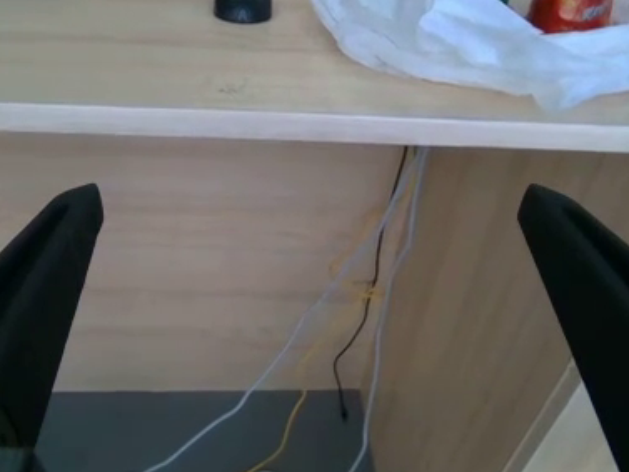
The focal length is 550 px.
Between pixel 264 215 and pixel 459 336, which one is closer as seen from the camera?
pixel 459 336

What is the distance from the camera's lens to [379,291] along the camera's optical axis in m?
1.063

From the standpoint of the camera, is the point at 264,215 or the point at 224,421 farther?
the point at 224,421

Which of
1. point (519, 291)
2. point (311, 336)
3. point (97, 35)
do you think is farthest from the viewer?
point (311, 336)

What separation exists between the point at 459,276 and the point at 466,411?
18.4 cm

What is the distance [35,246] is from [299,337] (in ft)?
3.522

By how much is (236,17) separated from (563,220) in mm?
399

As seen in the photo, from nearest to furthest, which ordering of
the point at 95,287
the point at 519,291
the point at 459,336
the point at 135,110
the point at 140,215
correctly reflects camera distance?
the point at 135,110 → the point at 519,291 → the point at 459,336 → the point at 140,215 → the point at 95,287

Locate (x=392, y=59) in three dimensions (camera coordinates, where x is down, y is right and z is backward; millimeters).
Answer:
(-124, 54, -385)

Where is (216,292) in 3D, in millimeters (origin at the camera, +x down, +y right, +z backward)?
(115, -197, -1065)

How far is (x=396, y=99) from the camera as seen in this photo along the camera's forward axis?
359 millimetres

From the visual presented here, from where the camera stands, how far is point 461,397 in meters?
0.778

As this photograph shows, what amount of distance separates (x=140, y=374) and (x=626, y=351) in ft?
4.063

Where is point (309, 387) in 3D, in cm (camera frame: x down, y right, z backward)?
(35.2, -1.5, -126.1)

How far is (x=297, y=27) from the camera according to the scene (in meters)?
0.461

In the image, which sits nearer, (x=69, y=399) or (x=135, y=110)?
(x=135, y=110)

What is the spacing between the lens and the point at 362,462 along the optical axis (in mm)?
1167

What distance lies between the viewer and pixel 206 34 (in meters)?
0.428

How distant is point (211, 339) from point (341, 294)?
306 mm

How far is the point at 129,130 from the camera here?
12.35 inches

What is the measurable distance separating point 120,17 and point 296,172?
0.487 m

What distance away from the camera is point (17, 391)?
83 mm

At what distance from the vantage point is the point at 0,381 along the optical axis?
0.076m
